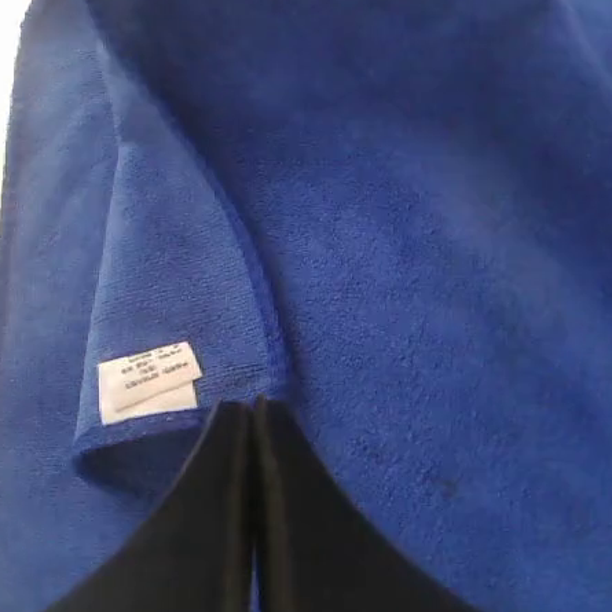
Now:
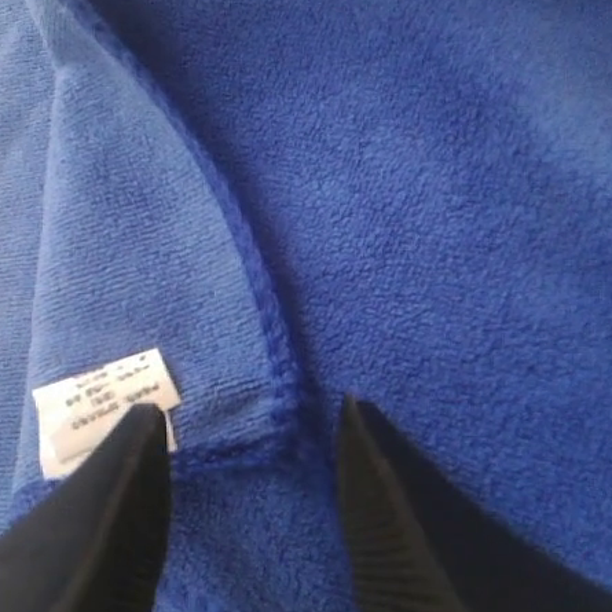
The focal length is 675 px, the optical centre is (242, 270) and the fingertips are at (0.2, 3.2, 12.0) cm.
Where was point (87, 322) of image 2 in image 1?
[136, 323]
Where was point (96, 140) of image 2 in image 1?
[152, 196]
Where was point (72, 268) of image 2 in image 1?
[128, 284]
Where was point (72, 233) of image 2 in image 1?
[130, 259]
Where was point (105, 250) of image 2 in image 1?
[153, 273]
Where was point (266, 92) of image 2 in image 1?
[272, 177]
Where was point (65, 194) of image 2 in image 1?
[126, 232]
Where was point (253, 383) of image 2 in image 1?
[257, 367]
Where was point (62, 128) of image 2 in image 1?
[125, 185]
